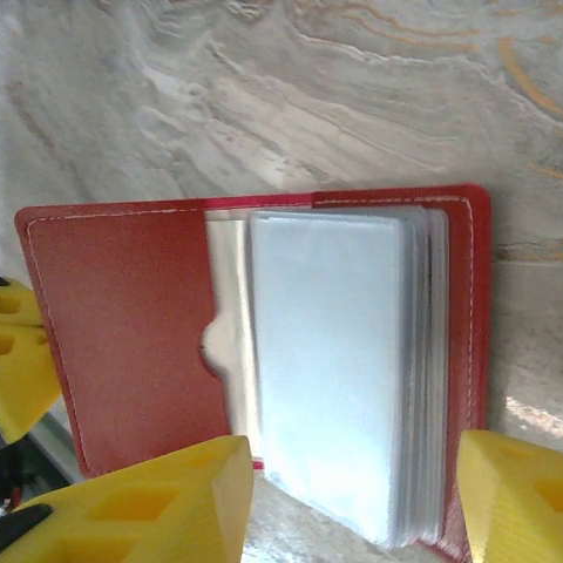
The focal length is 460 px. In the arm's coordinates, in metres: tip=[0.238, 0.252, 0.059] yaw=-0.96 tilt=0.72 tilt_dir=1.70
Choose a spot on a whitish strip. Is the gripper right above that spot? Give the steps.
Whitish strip: at (225, 293)
Spot straight below the gripper: (429, 405)
Offset right in the image ≈ -0.075 m
Offset up in the image ≈ 0.023 m
Image right, in the arm's axes = (cos(yaw), sin(yaw)) = (cos(-0.96), sin(-0.96)) = (0.574, -0.819)
Image up, in the arm's axes = (-sin(yaw), cos(yaw)) = (0.819, 0.574)
Move = offset right · image right + offset up · image up = -0.075 · (0.574, -0.819) + 0.023 · (0.819, 0.574) = (-0.024, 0.075) m
New position = tip + move = (0.238, 0.252) + (-0.024, 0.075) = (0.214, 0.327) m
Distance to move = √((-0.024)² + 0.075²) = 0.079 m
Lined up (within 0.02 m)? 0.079 ≥ 0.02, so no
